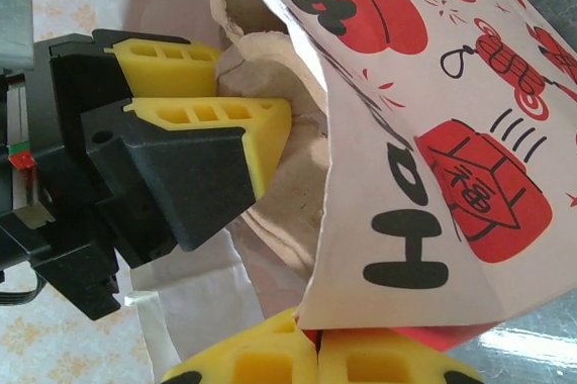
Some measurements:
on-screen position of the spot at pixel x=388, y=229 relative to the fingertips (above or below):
above
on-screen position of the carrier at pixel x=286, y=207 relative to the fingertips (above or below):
above
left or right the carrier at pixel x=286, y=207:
left
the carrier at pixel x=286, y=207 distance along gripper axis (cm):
9
